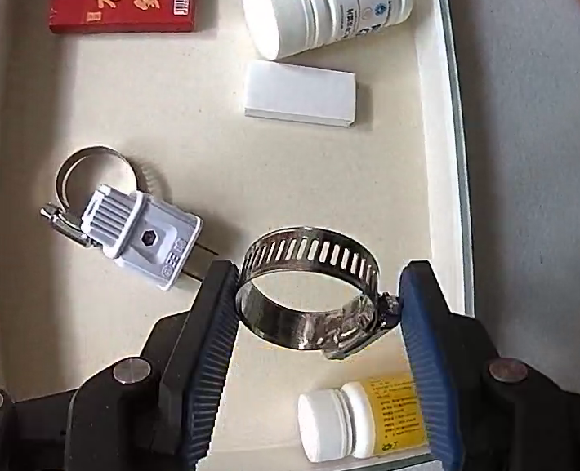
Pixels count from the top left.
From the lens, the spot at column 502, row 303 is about 24.7 centimeters away.
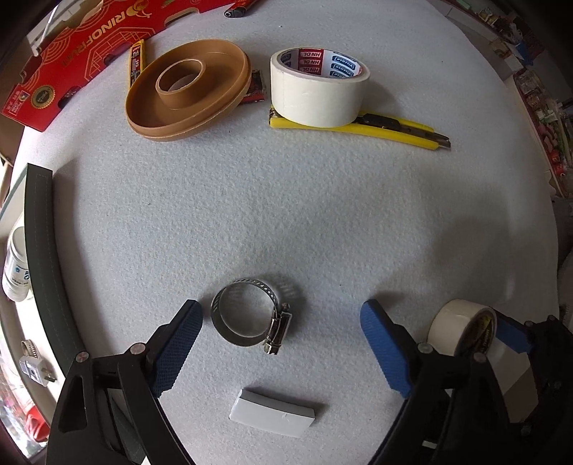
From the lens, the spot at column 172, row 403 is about 11.9 centimeters away.
